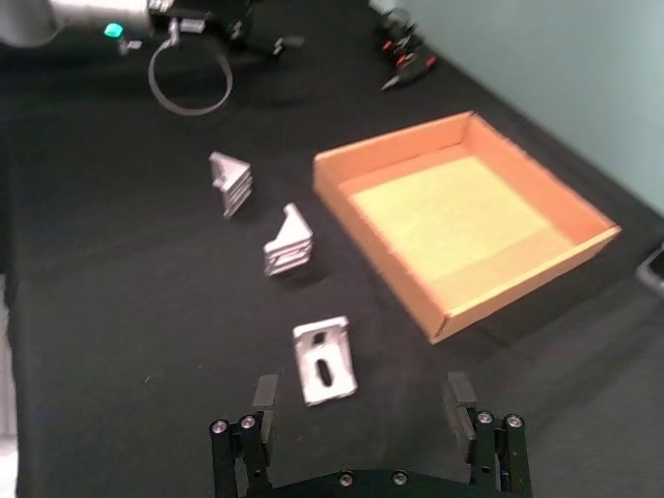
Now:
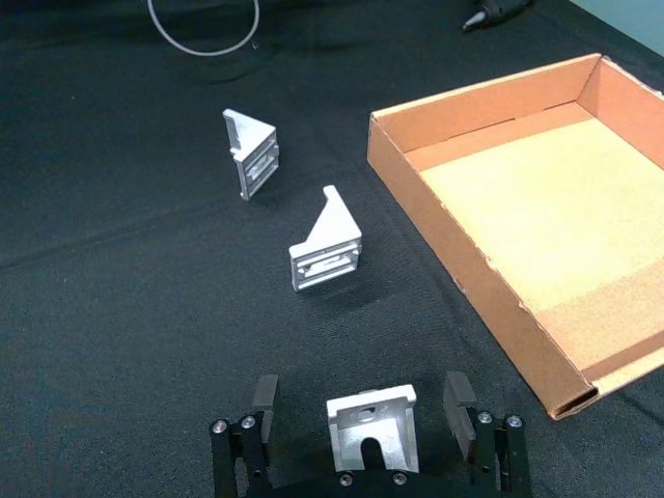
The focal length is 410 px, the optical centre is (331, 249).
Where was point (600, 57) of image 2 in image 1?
[470, 115]
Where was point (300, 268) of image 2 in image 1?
[271, 259]
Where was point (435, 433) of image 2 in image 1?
[362, 355]
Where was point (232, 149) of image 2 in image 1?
[219, 182]
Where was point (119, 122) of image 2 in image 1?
[125, 161]
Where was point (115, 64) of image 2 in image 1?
[115, 115]
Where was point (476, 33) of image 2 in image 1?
[393, 91]
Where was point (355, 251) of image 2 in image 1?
[309, 246]
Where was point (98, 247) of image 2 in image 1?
[123, 251]
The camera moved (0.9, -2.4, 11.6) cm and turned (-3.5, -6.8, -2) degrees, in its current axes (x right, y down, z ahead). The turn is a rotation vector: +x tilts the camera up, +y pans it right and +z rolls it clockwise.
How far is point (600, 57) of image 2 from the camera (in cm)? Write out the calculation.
Same point in image 1: (470, 115)
Lens distortion: small
Without the rotation = (470, 115) rotated by (3.5, 6.8, 2) degrees = (536, 85)
Parallax in x = 536 - 600 = -64 px
Pixels from centre = 536 - 331 = 205 px
Depth = (focal length * move right - pixels from centre * move ahead) / parallax = (410 * 0.9 - 205 * 11.6) / (-64) = (369 - 2378) / (-64) = -2009 / (-64) = 31.4 cm
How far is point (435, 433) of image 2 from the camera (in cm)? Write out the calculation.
Same point in image 1: (362, 355)
Lens distortion: small
Without the rotation = (362, 355) rotated by (3.5, 6.8, 2) degrees = (408, 332)
Parallax in y = 332 - 433 = -101 px
Pixels from centre = 332 - 249 = 83 px
Depth = (focal length * move down - pixels from centre * move ahead) / parallax = (410 * (-2.4) - 83 * 11.6) / (-101) = (-984 - 962.8) / (-101) = -1946.8 / (-101) = 19.3 cm
